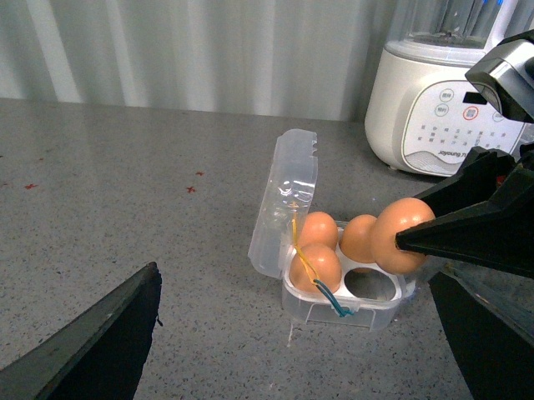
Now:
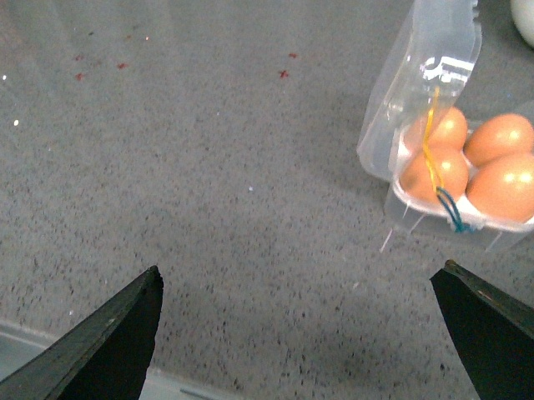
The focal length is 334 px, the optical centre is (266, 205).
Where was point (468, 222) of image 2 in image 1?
[347, 307]
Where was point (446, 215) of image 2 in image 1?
[329, 303]
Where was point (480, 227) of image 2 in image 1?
[357, 310]
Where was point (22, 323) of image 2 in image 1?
out of view
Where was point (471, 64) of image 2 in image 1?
[312, 185]
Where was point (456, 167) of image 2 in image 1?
[329, 261]
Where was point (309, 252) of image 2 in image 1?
[213, 354]
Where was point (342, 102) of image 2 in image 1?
[242, 211]
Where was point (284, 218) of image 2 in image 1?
[189, 323]
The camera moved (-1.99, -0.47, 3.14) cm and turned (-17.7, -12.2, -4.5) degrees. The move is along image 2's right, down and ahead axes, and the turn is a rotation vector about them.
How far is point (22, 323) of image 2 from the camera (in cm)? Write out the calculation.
Same point in image 1: out of view, so can't triangulate
Depth by eye ≈ 20.8 cm
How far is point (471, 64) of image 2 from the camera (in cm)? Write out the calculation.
Same point in image 1: (312, 185)
Lens distortion: small
Without the rotation = (312, 185) rotated by (17.7, 12.2, 4.5) degrees = (401, 79)
Disparity in x = 401 - 471 = -70 px
Pixels from centre = 401 - 266 = 135 px
Depth = (focal length * move right - pixels from centre * move ahead) / disparity = (334 * (-1.99) - 135 * 3.14) / (-70) = (-664.66 - 423.9) / (-70) = -1088.56 / (-70) = 15.6 cm
